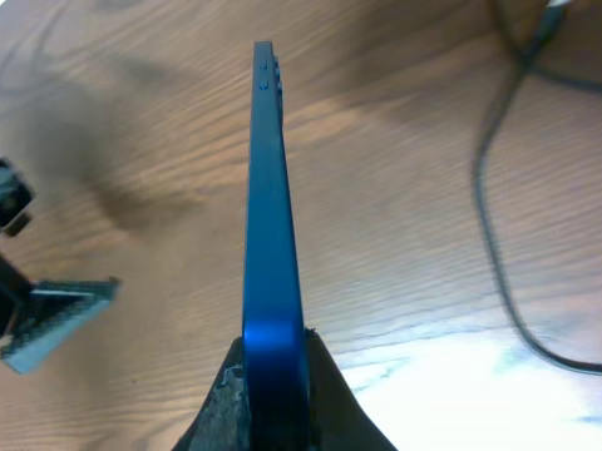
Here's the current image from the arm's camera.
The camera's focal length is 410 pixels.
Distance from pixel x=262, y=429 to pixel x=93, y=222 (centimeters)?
around 41.3 centimeters

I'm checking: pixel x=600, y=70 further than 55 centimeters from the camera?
no

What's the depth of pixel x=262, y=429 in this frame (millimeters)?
around 65 millimeters

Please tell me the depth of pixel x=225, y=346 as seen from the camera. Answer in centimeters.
around 36.1 centimeters

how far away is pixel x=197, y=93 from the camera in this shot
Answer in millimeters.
around 374 millimeters

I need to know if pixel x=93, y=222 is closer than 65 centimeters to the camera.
yes

